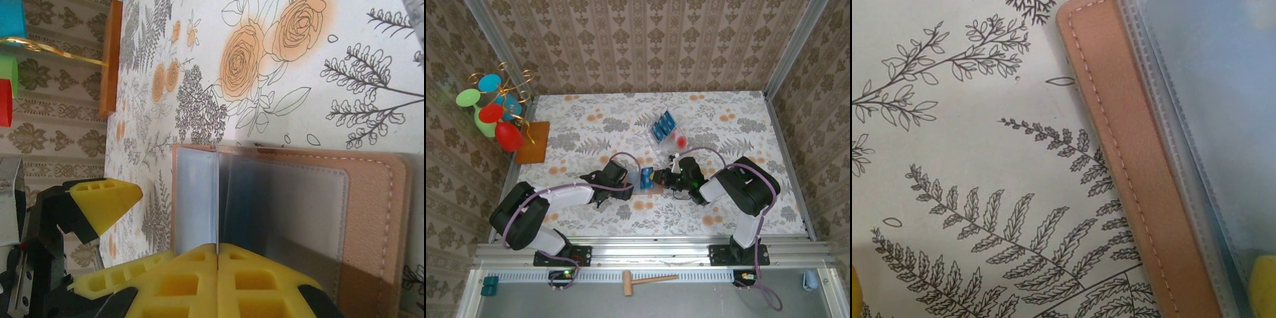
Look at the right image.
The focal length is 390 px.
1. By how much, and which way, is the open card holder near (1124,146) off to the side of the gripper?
19 mm to the right.
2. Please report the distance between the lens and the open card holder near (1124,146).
104 mm.
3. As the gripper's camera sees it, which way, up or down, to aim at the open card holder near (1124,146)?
Up.
